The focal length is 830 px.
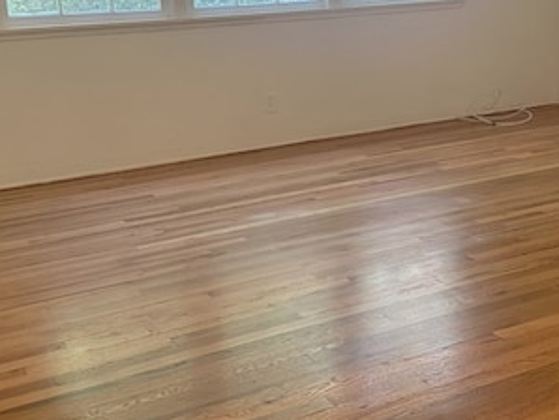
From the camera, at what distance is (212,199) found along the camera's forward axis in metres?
4.24

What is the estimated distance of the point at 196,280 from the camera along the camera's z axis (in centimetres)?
311

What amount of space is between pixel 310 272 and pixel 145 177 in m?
2.04

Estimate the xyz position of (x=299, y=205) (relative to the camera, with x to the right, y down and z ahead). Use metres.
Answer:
(0.10, -0.03, 4.01)

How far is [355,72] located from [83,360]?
3490 millimetres

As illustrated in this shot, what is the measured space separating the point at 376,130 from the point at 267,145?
0.80 metres

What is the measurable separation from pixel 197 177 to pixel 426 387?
2.80 metres

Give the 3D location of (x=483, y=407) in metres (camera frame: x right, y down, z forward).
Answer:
(0.49, 0.48, 2.04)

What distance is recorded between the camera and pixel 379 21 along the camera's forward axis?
5.56 metres

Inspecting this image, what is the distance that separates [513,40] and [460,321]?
4.02 meters

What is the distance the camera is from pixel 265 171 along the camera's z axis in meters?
4.76

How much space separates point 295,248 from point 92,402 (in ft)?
4.17

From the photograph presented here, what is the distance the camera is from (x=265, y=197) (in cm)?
419

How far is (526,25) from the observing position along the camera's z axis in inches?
238

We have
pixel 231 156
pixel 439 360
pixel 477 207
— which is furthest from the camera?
pixel 231 156

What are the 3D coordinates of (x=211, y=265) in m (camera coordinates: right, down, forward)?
(-0.26, 0.21, 3.26)

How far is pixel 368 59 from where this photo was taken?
18.3ft

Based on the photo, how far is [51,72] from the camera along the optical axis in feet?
15.8

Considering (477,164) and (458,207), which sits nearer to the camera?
(458,207)

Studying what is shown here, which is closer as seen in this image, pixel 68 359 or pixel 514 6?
pixel 68 359

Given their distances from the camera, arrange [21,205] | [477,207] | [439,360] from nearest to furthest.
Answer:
[439,360], [477,207], [21,205]

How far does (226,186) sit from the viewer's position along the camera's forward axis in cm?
449

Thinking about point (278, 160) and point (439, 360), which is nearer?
point (439, 360)
